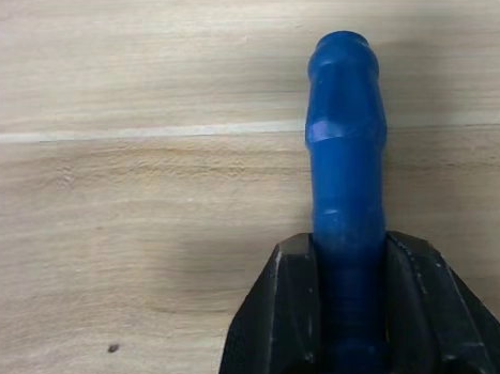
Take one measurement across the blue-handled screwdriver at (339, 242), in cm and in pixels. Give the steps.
Real size ~ 1.5 cm
Opposite edges: (314, 242), (384, 242)
Size in the image = 384 - 314 = 70 px
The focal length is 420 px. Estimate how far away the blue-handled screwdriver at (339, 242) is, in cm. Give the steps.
Distance from the camera = focal length * real size / size in the image = 420 * 1.5 / 70 = 9.0 cm
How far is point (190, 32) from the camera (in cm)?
13.9
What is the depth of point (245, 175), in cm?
12.0
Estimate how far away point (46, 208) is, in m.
0.119
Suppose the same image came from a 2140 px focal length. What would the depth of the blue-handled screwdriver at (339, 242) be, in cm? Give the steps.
Distance from the camera = focal length * real size / size in the image = 2140 * 1.5 / 70 = 45.9 cm
